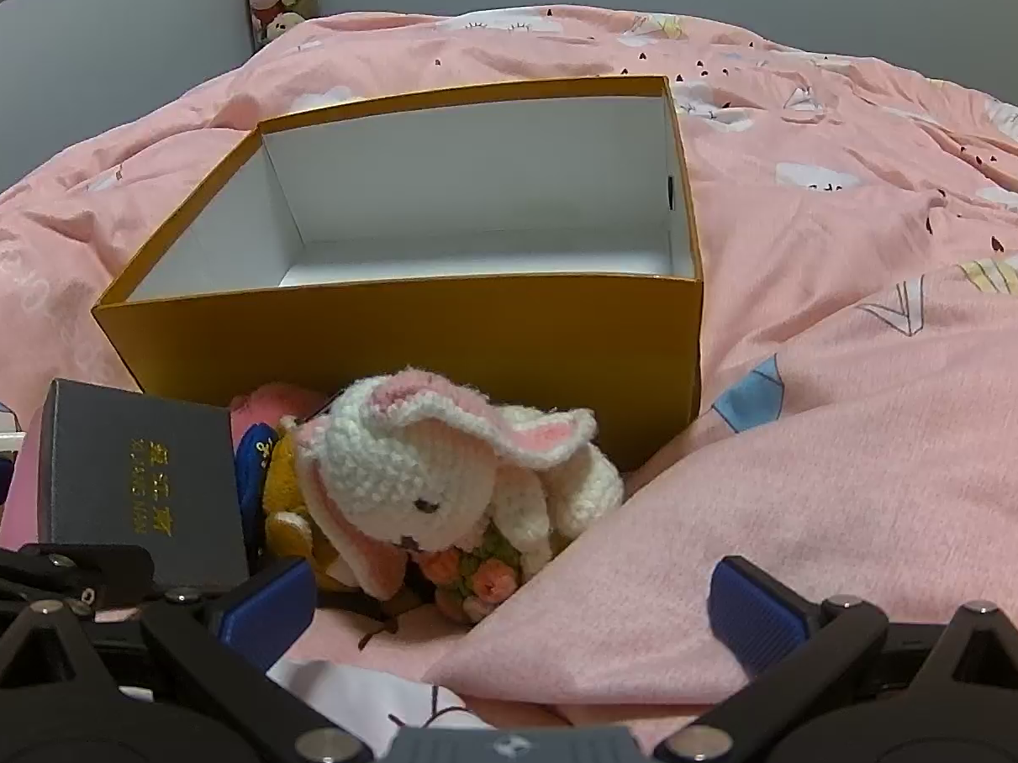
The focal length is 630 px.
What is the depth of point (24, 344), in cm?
30.2
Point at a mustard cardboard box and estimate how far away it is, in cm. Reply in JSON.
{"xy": [505, 240], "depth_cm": 43.6}
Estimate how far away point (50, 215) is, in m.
0.339
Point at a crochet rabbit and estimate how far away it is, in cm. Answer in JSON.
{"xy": [411, 460], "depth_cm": 18.2}
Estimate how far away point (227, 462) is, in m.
0.218
